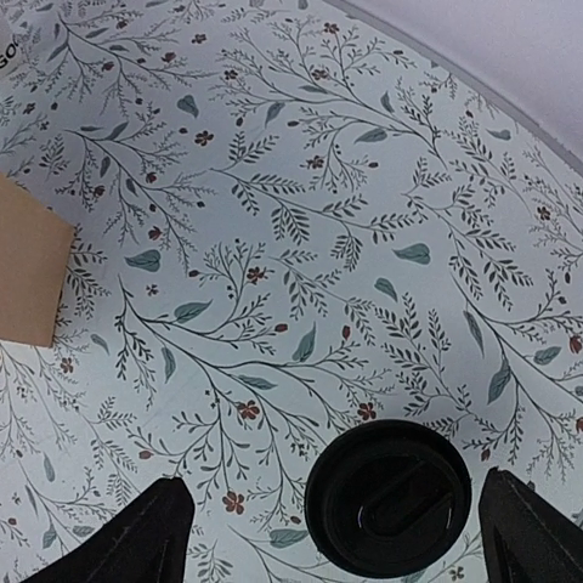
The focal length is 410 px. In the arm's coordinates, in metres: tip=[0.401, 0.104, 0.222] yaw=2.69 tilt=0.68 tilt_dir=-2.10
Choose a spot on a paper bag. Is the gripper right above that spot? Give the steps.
Paper bag: at (3, 245)
Where the gripper would land: (314, 424)
Offset right in the image: about -0.219 m
Offset up in the image: about 0.115 m
Image right, in the arm's axes = (cos(yaw), sin(yaw)) = (cos(2.69), sin(2.69)) = (-0.900, 0.436)
Image up, in the arm's axes = (-sin(yaw), cos(yaw)) = (-0.436, -0.900)
Move = offset right * image right + offset up * image up = -0.219 * (-0.900, 0.436) + 0.115 * (-0.436, -0.900) = (0.147, -0.199) m
Goal = tip + move = (0.401, 0.104) + (0.147, -0.199) = (0.548, -0.095) m
Length of the move = sqrt(0.147^2 + (-0.199)^2) = 0.247 m
Lined up (within 0.02 m)? 0.247 >= 0.02, so no
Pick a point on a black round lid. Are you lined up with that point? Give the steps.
Black round lid: at (389, 486)
Where the gripper would land: (314, 424)
Offset right in the image: about 0.034 m
Offset up in the image: about -0.022 m
Image right, in the arm's axes = (cos(yaw), sin(yaw)) = (cos(2.69), sin(2.69)) = (-0.900, 0.436)
Image up, in the arm's axes = (-sin(yaw), cos(yaw)) = (-0.436, -0.900)
Move = offset right * image right + offset up * image up = 0.034 * (-0.900, 0.436) + (-0.022) * (-0.436, -0.900) = (-0.021, 0.035) m
Goal = tip + move = (0.401, 0.104) + (-0.021, 0.035) = (0.380, 0.139) m
Length of the move = sqrt((-0.021)^2 + 0.035^2) = 0.041 m
Lined up (within 0.02 m)? 0.041 >= 0.02, so no
